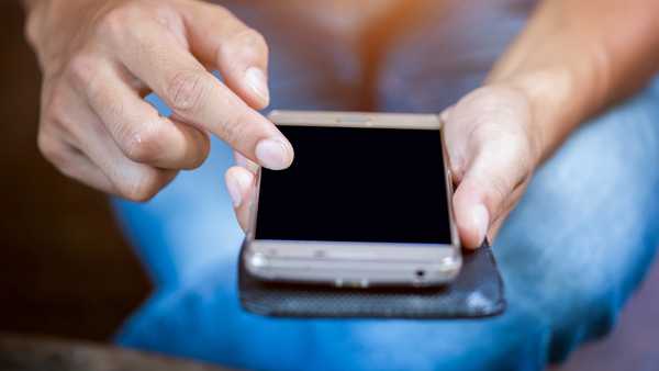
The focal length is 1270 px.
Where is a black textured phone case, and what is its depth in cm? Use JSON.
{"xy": [383, 301], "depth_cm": 41.0}
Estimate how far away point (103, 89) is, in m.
0.476
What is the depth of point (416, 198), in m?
0.440
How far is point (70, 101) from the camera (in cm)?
50.5
